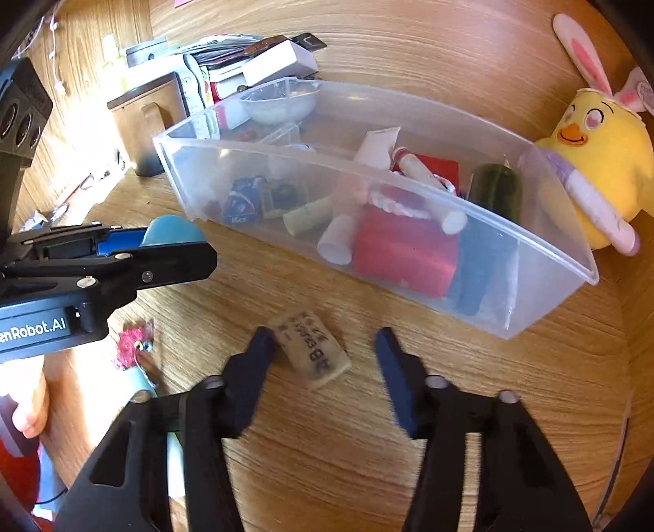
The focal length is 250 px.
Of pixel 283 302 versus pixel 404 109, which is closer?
pixel 283 302

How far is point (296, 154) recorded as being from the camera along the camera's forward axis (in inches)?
3.84

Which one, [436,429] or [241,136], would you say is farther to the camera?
[241,136]

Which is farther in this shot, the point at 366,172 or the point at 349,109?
the point at 349,109

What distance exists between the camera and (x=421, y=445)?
0.09m

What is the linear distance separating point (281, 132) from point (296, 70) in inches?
3.84

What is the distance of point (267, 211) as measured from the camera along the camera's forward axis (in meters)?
0.14

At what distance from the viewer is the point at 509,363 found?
0.369 feet

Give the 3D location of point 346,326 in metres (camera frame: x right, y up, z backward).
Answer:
(0.013, -0.029, -0.133)

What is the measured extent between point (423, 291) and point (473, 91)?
0.923 ft

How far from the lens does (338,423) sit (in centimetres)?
10.3

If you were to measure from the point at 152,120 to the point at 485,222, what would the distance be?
0.27m

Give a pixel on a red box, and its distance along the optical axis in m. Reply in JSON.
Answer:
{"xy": [402, 253], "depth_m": 0.114}

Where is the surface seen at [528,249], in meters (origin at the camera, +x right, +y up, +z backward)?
(0.079, 0.009, -0.073)

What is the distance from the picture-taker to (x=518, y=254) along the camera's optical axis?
0.08 meters

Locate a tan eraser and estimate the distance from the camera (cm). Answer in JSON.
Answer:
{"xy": [312, 348], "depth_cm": 11.8}

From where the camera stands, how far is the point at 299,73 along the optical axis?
245 mm

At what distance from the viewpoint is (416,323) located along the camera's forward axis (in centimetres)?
13.2

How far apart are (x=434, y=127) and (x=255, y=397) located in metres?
0.24

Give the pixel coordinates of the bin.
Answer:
(543, 303)
